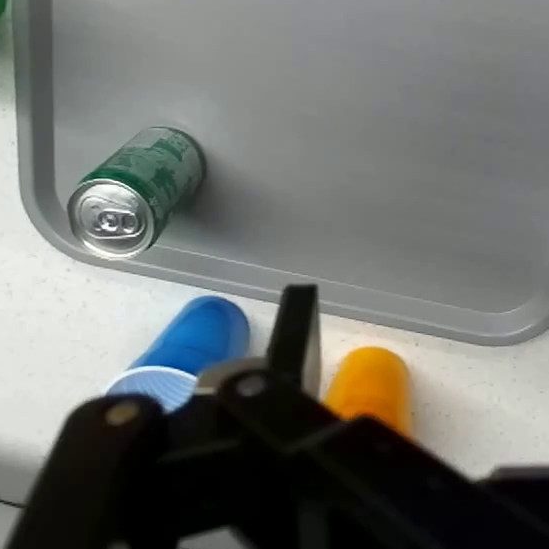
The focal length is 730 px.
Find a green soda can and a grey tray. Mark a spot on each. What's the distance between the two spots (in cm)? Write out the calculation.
Green soda can: at (146, 186), depth ≈ 43.9 cm
Grey tray: at (343, 96), depth ≈ 50.1 cm
Difference across the image ≈ 13.3 cm
Depth difference = 50.1 − 43.9 = 6.2 cm
Distance = √(difference across the image² + depth difference²) = √(13.3² + 6.2²) = 14.7 cm
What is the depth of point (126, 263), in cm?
56.0
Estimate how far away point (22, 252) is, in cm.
58.3
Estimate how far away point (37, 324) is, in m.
0.612
